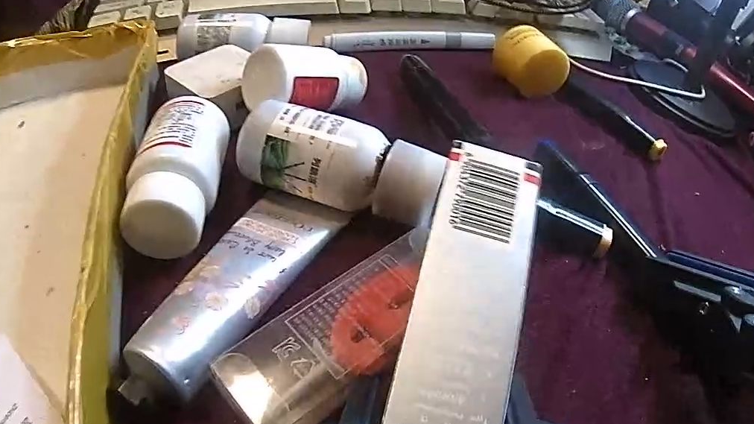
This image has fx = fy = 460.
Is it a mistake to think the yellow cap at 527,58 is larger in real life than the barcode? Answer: no
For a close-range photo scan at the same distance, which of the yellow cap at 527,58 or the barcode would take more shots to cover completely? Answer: the yellow cap
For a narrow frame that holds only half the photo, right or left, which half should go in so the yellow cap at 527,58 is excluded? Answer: left
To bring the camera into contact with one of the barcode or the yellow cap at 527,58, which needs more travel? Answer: the yellow cap
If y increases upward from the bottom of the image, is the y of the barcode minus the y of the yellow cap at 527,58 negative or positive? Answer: negative
